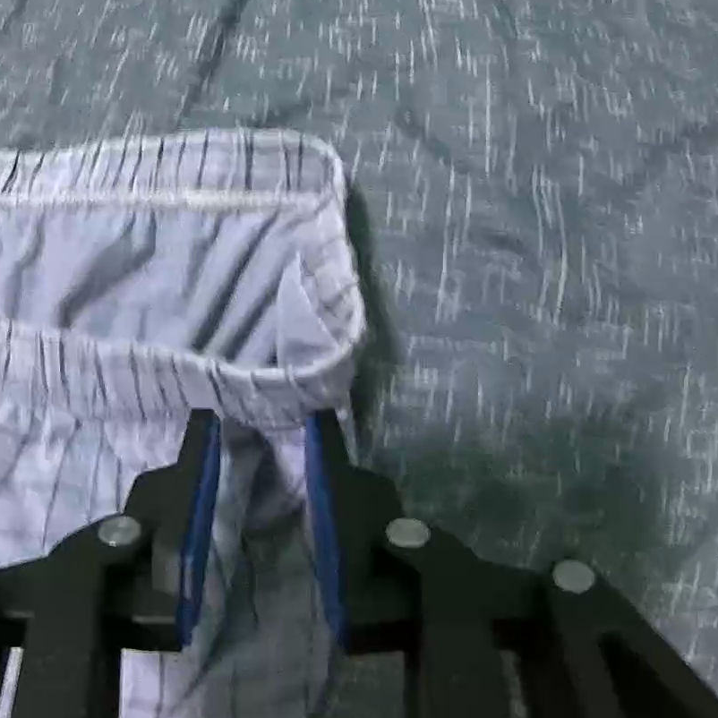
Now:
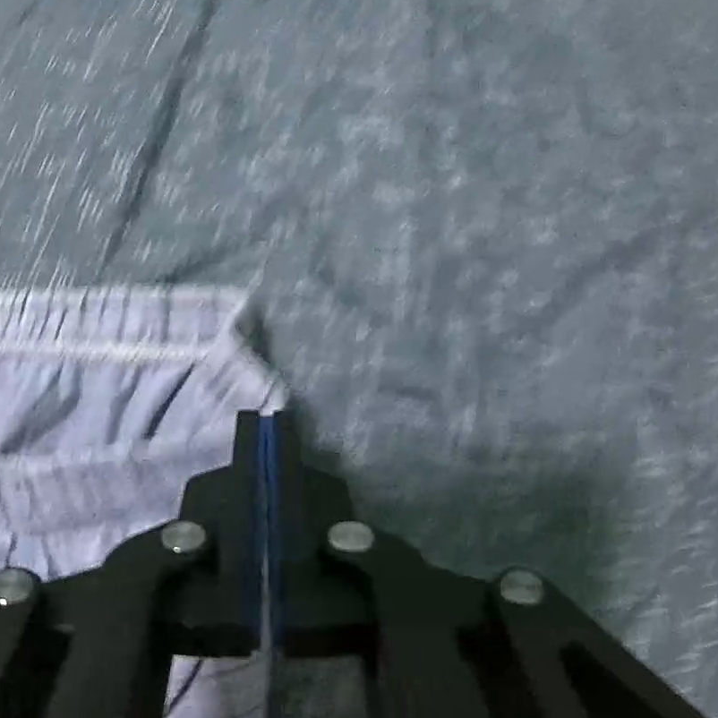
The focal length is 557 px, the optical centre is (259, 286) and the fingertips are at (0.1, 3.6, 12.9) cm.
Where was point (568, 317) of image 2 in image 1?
[648, 188]
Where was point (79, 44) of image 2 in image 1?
out of view
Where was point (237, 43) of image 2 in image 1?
out of view
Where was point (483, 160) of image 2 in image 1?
[558, 39]
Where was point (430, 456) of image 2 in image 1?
[526, 311]
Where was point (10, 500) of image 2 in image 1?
[72, 379]
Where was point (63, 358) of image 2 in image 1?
[137, 207]
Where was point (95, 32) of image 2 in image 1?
out of view
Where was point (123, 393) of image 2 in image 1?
[204, 240]
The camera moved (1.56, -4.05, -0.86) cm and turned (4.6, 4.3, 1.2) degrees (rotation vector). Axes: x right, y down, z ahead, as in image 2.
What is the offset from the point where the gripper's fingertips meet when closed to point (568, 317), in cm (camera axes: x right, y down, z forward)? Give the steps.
Match in image 1: (648, 188)
Lens distortion: too large to triangulate
Depth ≈ 20.1 cm
Right of the camera ≈ 12.6 cm
Down from the camera ≈ 1.2 cm
From the fingertips = (right, down, depth) - fingertips = (12.6, 1.2, 20.1) - (0.1, 3.6, 12.9) = (12.5, -2.4, 7.2) cm
Would the fingertips close on that exact spot? no
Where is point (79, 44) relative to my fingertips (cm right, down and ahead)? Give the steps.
Match in image 1: out of view, so can't triangulate
Depth ≈ 28.8 cm
Right of the camera ≈ -10.4 cm
Down from the camera ≈ -14.0 cm
From the fingertips = (right, down, depth) - fingertips = (-10.4, -14.0, 28.8) - (0.1, 3.6, 12.9) = (-10.5, -17.6, 15.9) cm
Would the fingertips close on that exact spot? no
